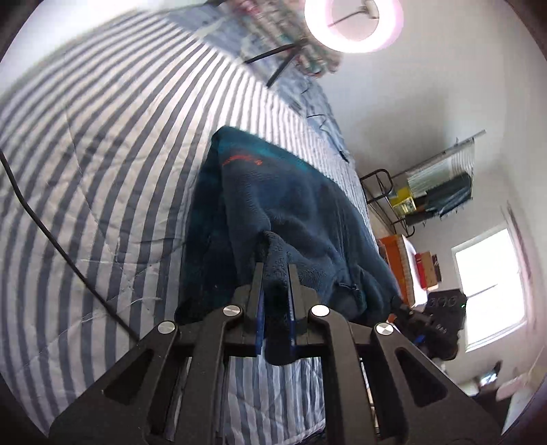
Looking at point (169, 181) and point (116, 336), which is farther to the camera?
point (169, 181)

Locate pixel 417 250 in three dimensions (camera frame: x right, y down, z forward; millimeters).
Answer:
(2702, 605, 3239)

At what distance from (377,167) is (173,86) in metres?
2.791

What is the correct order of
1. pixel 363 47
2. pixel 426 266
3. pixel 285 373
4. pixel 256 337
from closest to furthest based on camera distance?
pixel 256 337
pixel 285 373
pixel 363 47
pixel 426 266

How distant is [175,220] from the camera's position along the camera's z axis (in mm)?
201

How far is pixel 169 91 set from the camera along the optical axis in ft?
0.818

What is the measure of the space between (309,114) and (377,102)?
1.525m

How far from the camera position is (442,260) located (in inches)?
111.47

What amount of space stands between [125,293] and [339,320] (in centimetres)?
16.4

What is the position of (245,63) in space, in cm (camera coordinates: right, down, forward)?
(-8.4, -47.4, 52.2)

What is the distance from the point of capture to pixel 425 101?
160.0 cm

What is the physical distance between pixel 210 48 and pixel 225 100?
20.8cm

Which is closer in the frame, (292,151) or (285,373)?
(285,373)

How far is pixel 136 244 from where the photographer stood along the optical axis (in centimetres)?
16.2

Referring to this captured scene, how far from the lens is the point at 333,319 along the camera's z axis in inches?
2.78

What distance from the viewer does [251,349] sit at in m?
0.063

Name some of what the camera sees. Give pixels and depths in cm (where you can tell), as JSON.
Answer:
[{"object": "black cable", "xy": [51, 239]}, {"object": "clothes rack", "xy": [436, 182], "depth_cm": 212.3}, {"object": "tripod", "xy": [289, 59], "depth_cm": 48.9}]

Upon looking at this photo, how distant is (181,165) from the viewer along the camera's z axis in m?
0.229
